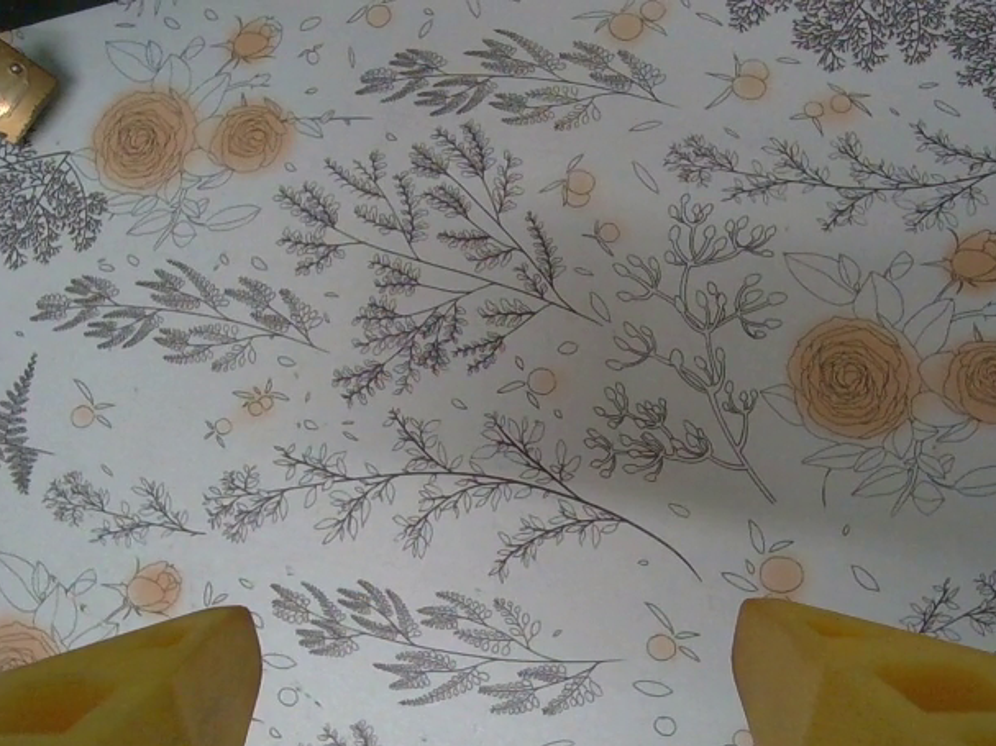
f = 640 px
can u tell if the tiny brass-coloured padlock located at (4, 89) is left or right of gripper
Left, I think.
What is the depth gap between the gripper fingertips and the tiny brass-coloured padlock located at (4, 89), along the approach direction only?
Something like 7 inches.
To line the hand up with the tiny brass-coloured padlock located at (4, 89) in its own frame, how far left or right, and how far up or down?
It's 7 inches to the left and 3 inches up in the gripper's frame.
